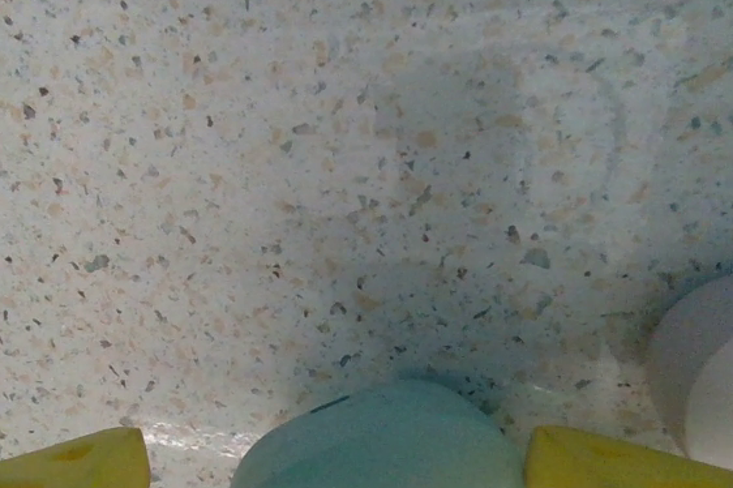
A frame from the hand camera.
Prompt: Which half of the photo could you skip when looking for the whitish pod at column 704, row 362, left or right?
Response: Left.

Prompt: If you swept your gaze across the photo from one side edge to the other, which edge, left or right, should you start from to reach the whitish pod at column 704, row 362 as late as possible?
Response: Left.

